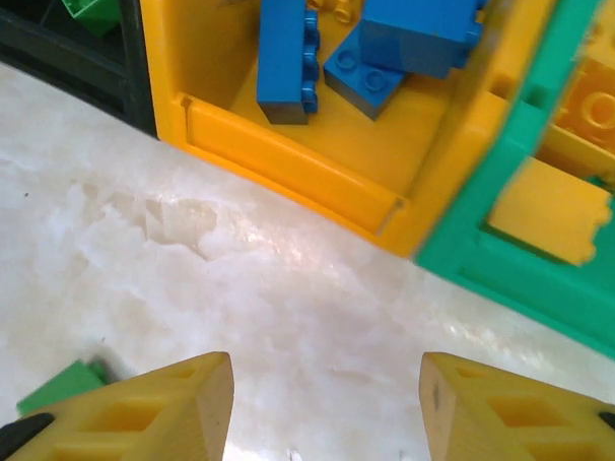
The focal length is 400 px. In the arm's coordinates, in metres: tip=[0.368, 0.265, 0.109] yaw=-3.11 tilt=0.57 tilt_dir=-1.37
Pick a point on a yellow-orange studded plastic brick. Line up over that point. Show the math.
Yellow-orange studded plastic brick: at (549, 209)
Where the gripper would land: (348, 318)
Gap right in the image: about 0.081 m
Gap up in the image: about 0.046 m
Image right, in the arm's axes = (cos(yaw), sin(yaw)) = (cos(-3.11), sin(-3.11)) = (-1.000, -0.032)
Image up, in the arm's axes = (-sin(yaw), cos(yaw)) = (0.032, -1.000)
Move = gap right * image right + gap up * image up = 0.081 * (-1.000, -0.032) + 0.046 * (0.032, -1.000) = (-0.080, -0.049) m
Target = tip + move = (0.368, 0.265) + (-0.080, -0.049) = (0.288, 0.216) m
Length of the move = sqrt((-0.080)^2 + (-0.049)^2) = 0.094 m
Lined up to begin with (within 0.02 m)? 0.094 >= 0.02, so no
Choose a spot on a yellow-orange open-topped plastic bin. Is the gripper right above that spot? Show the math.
Yellow-orange open-topped plastic bin: at (378, 166)
Where the gripper would land: (348, 318)
Gap right in the image: about 0.015 m
Gap up in the image: about 0.073 m
Image right, in the arm's axes = (cos(yaw), sin(yaw)) = (cos(-3.11), sin(-3.11)) = (-1.000, -0.032)
Image up, in the arm's axes = (-sin(yaw), cos(yaw)) = (0.032, -1.000)
Move = gap right * image right + gap up * image up = 0.015 * (-1.000, -0.032) + 0.073 * (0.032, -1.000) = (-0.013, -0.073) m
Target = tip + move = (0.368, 0.265) + (-0.013, -0.073) = (0.355, 0.192) m
Length of the move = sqrt((-0.013)^2 + (-0.073)^2) = 0.074 m
Lined up (within 0.02 m)? 0.074 >= 0.02, so no
